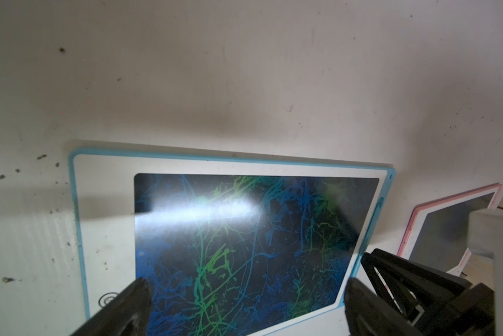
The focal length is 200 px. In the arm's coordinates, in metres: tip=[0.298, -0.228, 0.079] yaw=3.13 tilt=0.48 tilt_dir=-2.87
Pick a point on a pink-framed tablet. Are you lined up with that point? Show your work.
Pink-framed tablet: at (434, 242)
Spot straight below the gripper: (209, 220)
Gap right in the image: about 0.392 m
Gap up in the image: about -0.139 m
Image right, in the arm's axes = (cos(yaw), sin(yaw)) = (cos(3.13), sin(3.13)) = (-1.000, 0.012)
Image up, in the arm's axes = (-sin(yaw), cos(yaw)) = (-0.012, -1.000)
Move = gap right * image right + gap up * image up = 0.392 * (-1.000, 0.012) + (-0.139) * (-0.012, -1.000) = (-0.390, 0.144) m
Goal = tip + move = (0.298, -0.228) + (-0.390, 0.144) = (-0.092, -0.084) m
Distance to move = sqrt((-0.390)^2 + 0.144^2) = 0.416 m
Lined up (within 0.02 m)? 0.416 >= 0.02, so no
